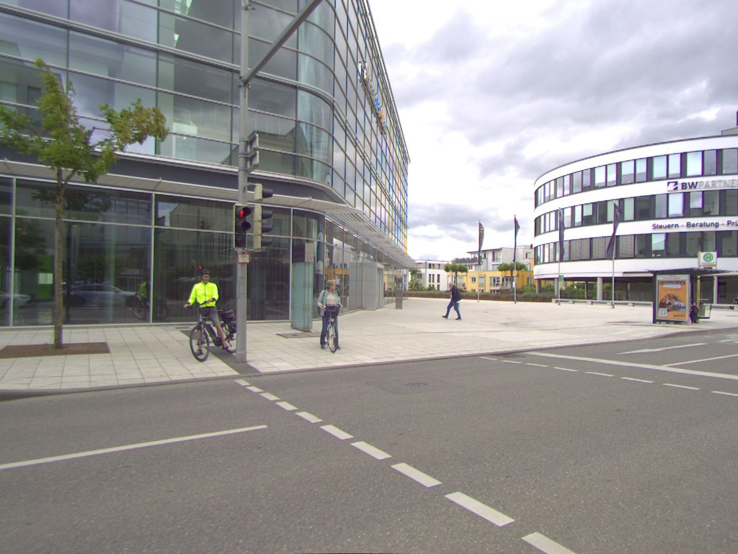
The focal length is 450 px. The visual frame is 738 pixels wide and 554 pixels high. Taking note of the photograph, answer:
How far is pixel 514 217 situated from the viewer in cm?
4838

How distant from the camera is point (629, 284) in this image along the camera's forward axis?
57455mm

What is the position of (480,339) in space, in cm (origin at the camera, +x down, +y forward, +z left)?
(175, 1339, -326)

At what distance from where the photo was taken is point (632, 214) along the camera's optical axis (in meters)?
47.1

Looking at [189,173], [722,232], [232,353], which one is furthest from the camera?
[722,232]

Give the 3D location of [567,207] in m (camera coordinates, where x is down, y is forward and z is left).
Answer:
(-7.69, 53.18, -22.82)

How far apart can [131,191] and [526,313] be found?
71.0 ft

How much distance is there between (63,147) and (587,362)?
11523mm

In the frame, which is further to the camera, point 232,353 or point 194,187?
point 194,187

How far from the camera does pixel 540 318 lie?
23.3m

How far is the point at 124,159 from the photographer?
13.9 meters

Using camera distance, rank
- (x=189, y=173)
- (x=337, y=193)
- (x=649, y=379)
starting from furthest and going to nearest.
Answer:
(x=337, y=193) → (x=189, y=173) → (x=649, y=379)

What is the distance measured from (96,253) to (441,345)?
10571 millimetres

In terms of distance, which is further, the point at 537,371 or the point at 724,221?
the point at 724,221

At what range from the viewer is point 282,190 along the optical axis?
16.7m

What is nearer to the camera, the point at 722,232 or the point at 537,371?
the point at 537,371

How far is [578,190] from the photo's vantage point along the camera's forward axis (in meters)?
51.4

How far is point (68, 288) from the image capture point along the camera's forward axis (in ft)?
43.1

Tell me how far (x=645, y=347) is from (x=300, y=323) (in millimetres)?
9808

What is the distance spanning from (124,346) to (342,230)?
16451 millimetres

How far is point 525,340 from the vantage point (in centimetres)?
1343

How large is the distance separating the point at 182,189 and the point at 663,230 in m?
50.6

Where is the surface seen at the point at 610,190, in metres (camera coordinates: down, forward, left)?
(-8.65, 48.37, -25.16)
